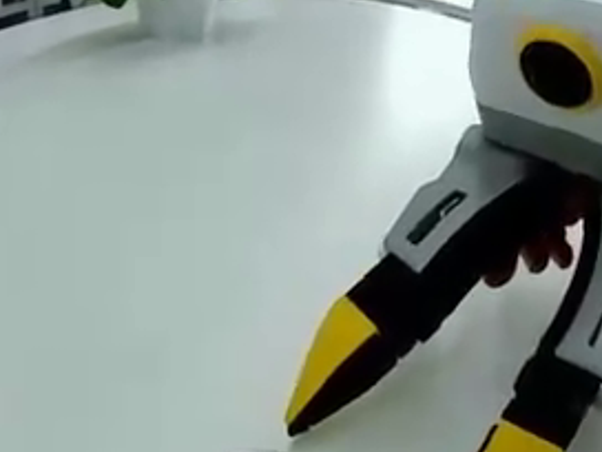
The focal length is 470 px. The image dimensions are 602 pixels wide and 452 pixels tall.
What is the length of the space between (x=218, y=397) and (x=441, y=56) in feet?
2.552

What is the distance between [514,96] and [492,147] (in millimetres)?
38

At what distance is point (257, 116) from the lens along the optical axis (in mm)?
419

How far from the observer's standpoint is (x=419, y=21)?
123.9 centimetres

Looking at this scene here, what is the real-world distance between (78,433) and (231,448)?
0.192 feet

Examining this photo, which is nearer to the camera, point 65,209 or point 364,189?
point 65,209

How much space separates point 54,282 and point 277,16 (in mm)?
925

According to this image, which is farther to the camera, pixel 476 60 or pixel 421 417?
pixel 421 417

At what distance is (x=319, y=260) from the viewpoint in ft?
0.810

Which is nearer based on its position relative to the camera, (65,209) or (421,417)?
(421,417)

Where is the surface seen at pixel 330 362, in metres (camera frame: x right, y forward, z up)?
(0.010, 0.150, -0.045)

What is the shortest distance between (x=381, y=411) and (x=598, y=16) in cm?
15.5

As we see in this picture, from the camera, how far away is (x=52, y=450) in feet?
0.456

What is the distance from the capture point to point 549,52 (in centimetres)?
10.9

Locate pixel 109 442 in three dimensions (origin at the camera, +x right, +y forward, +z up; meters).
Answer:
(-0.070, 0.147, -0.076)

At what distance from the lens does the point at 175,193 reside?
293 millimetres

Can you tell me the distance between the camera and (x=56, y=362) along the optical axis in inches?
6.84

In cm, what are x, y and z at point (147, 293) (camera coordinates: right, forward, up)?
(-7.3, 21.4, -3.1)

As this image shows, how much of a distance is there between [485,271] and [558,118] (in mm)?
68

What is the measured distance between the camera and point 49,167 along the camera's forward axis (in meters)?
0.319

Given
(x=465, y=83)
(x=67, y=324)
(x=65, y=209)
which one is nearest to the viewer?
(x=67, y=324)

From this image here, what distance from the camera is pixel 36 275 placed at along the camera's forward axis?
0.713 ft

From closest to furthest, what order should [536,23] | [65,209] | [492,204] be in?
[536,23] → [492,204] → [65,209]
